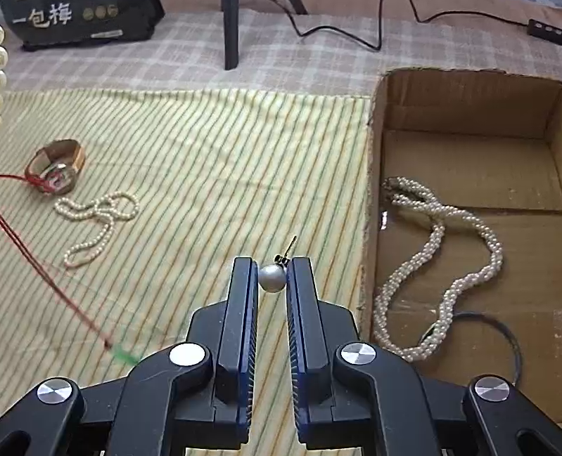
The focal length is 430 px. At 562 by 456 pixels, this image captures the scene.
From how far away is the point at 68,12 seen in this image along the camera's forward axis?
0.467 meters

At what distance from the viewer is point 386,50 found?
42.7 centimetres

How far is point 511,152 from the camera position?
320 mm

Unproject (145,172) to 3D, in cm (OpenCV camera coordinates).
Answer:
(-11.8, -4.6, 36.3)

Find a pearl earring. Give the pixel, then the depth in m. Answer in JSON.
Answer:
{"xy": [271, 277], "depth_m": 0.131}

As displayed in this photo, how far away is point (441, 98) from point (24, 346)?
1.249ft

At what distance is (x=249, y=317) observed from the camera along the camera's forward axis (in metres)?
0.096

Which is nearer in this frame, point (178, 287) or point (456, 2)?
point (178, 287)

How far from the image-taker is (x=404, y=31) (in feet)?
1.453

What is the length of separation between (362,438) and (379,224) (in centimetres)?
24.1

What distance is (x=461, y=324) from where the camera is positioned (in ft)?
0.833

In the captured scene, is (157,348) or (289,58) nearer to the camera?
(157,348)

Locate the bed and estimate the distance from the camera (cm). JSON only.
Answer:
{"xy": [210, 142], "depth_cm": 37.1}

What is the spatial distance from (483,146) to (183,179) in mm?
253

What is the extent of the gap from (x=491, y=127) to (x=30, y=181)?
0.417 meters

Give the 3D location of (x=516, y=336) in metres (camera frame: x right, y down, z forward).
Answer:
(0.149, 0.074, 0.243)

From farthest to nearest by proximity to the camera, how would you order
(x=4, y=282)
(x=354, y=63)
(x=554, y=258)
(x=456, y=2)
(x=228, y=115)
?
(x=456, y=2) > (x=354, y=63) > (x=228, y=115) > (x=4, y=282) > (x=554, y=258)

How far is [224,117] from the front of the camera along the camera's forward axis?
1.272 ft

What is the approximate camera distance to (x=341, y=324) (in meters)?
0.098
